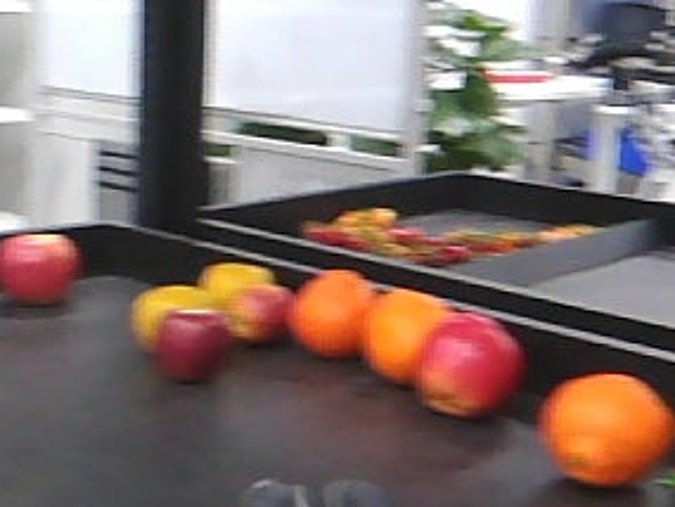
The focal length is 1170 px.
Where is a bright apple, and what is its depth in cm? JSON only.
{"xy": [470, 375], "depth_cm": 103.2}
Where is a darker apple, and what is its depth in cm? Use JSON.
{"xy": [39, 266], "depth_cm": 136.1}
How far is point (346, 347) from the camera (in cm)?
120.9
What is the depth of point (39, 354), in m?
1.209
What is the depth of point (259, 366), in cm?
119.8
